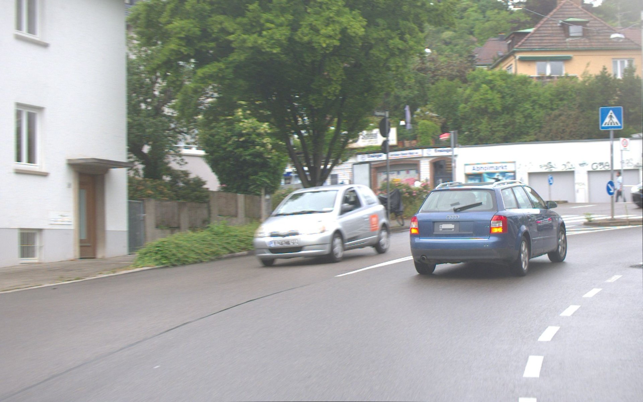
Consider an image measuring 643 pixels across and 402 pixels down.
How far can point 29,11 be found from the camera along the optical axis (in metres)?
28.6

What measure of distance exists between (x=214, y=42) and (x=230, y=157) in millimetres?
13747

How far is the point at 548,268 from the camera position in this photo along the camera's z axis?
61.2 ft

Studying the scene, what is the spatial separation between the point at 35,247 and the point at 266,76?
8.91 meters

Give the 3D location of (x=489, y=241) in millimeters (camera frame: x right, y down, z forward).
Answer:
(2458, 634, 16619)

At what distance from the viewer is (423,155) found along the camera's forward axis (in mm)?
62086

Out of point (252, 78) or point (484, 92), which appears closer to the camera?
point (252, 78)

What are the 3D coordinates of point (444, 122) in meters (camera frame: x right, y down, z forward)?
(6.90, -4.09, 63.01)

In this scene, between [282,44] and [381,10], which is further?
[381,10]

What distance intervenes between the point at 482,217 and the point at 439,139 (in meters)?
45.7

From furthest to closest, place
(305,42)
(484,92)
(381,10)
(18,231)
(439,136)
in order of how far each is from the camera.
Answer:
(484,92) > (439,136) > (381,10) > (305,42) > (18,231)

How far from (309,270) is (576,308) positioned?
8005 mm

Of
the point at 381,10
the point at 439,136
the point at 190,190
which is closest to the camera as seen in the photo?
the point at 381,10

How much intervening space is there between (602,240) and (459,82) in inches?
1682

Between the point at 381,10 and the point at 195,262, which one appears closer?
the point at 195,262

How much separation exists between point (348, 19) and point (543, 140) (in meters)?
37.6

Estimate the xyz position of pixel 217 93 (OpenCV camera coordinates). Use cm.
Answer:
(-293, -295, 3299)

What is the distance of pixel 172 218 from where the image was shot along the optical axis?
3292cm

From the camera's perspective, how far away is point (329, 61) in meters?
31.6

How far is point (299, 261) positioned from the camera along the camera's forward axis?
76.6 ft

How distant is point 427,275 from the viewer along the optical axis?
57.6ft

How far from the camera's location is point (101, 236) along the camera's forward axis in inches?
1141

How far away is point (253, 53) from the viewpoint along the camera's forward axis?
2916cm
